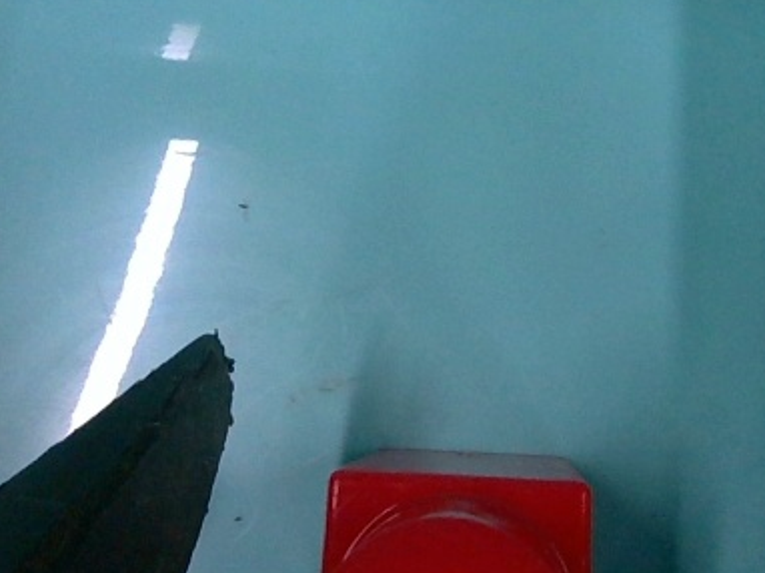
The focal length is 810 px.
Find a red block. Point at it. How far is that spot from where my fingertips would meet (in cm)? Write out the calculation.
Where the fingertips would meet: pixel (562, 369), depth ≈ 10.1 cm
Red block: pixel (457, 545), depth ≈ 7.6 cm
Ahead = object depth − fingertip depth = 7.6 − 10.1 = -2.5 cm
Right of the fingertips ≈ -1.2 cm
Down from the fingertips ≈ 1.1 cm
Straight-line distance = √(ahead² + right² + down²) = √((-2.5)² + (-1.2)² + 1.1²) = 3.0 cm
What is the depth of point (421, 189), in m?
0.140
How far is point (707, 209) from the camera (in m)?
0.138
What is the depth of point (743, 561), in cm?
12.4
